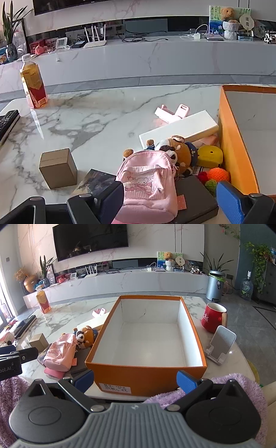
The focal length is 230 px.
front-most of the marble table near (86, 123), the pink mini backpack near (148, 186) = pink mini backpack
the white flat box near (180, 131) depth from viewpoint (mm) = 424
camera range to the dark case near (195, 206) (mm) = 287
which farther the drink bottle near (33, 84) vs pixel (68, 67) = pixel (68, 67)
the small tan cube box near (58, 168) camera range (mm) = 365
